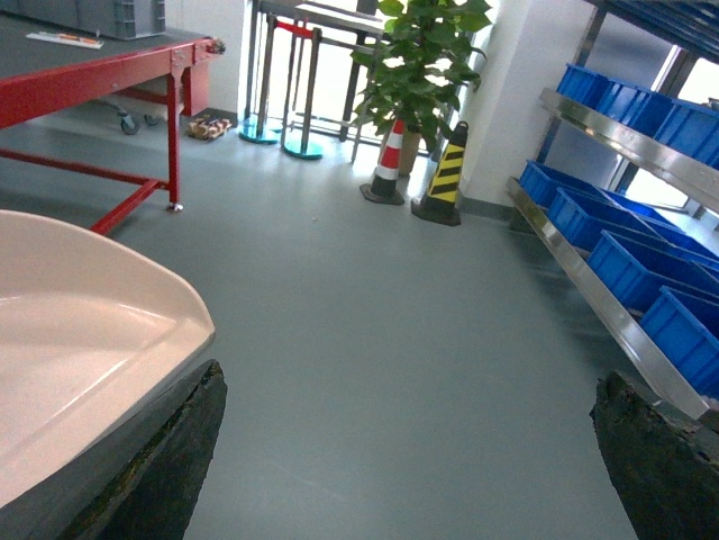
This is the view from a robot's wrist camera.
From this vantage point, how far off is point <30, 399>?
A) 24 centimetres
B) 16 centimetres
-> A
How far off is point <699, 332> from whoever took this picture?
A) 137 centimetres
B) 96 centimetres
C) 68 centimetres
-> A
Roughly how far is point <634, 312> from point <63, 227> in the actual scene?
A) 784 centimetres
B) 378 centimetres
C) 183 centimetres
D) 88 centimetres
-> C
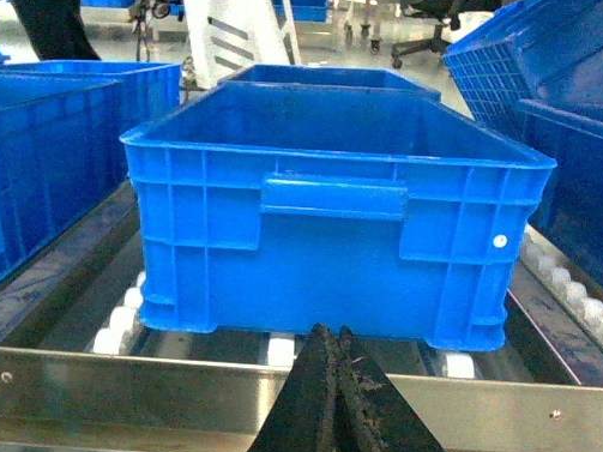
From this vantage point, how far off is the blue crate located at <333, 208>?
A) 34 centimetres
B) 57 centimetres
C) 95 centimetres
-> A
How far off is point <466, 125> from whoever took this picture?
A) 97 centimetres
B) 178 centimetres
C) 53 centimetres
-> C
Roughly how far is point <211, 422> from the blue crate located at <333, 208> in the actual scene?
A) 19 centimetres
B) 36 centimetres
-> A
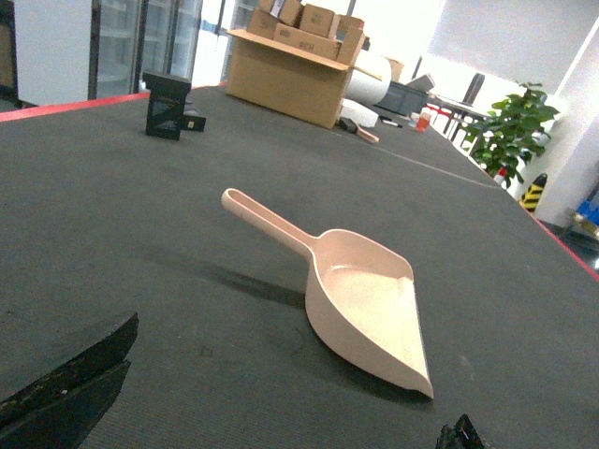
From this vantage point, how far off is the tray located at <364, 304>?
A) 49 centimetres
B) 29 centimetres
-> A
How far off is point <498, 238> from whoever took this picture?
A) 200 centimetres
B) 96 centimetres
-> B
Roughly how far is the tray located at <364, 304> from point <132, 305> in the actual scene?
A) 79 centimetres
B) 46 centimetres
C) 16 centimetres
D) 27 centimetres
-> D
